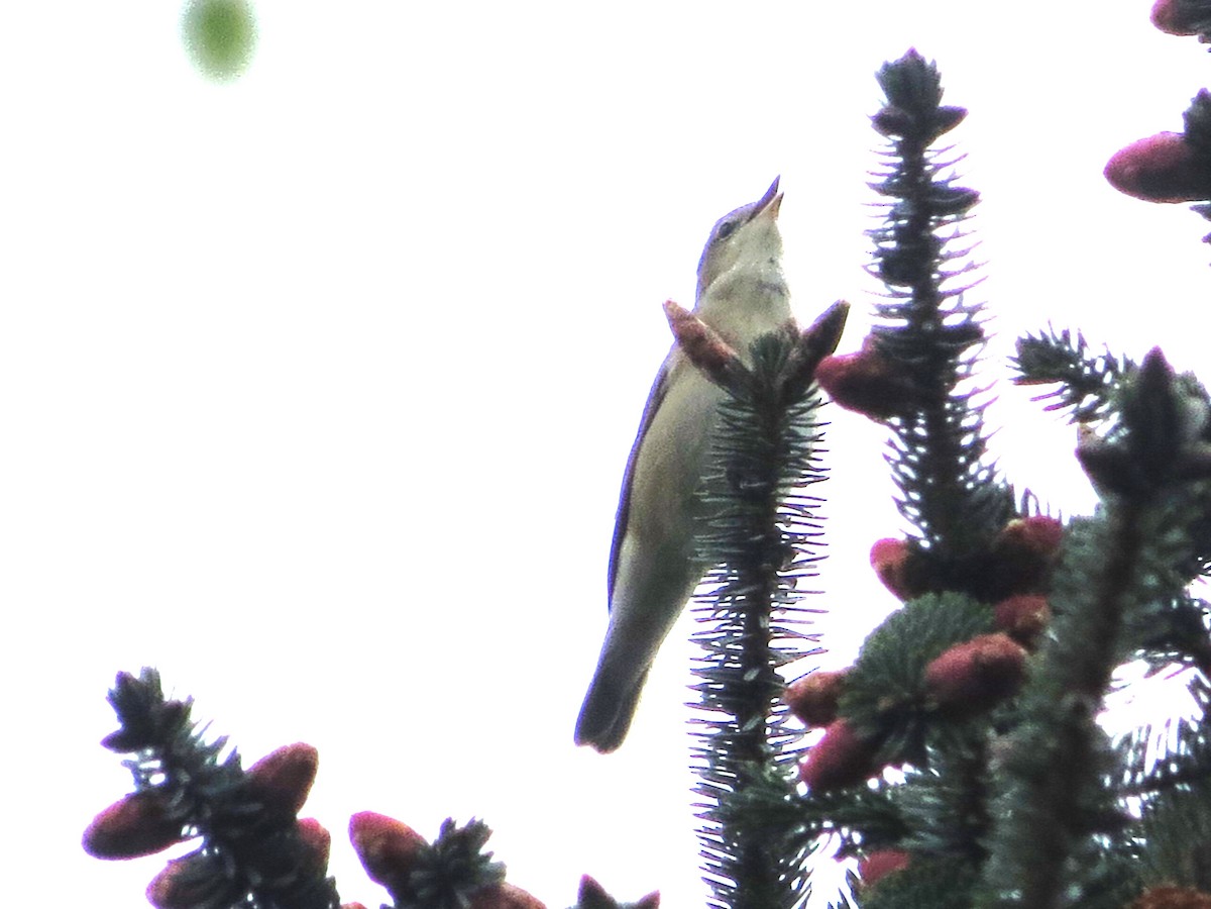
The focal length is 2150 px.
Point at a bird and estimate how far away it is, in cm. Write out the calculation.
Pixel: (677, 469)
Opposite edges: (594, 745), (779, 178)
Span in the image = sqrt((779 - 594)^2 + (745 - 178)^2) = 596 px
Physical span ≈ 12.3 cm
Depth = focal length * physical span / span in the image = 2150 * 12.3 / 596 = 44.4 cm
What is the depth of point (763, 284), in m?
0.48
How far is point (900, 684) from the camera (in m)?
0.23
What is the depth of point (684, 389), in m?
0.44
